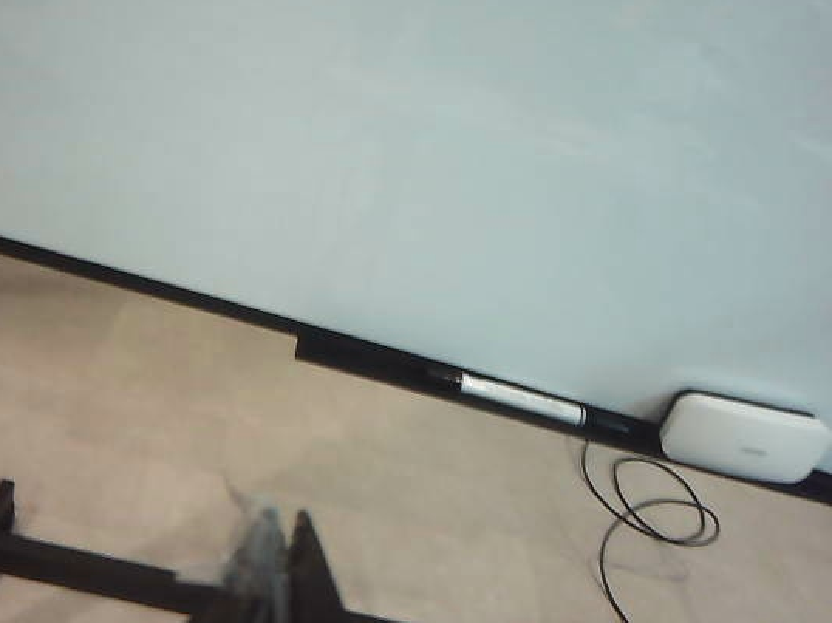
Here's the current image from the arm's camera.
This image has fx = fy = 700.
**How far off are the gripper fingertips from the whiteboard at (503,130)? Reply in plain English.**
The gap from the gripper tips to the whiteboard is around 16.9 in.

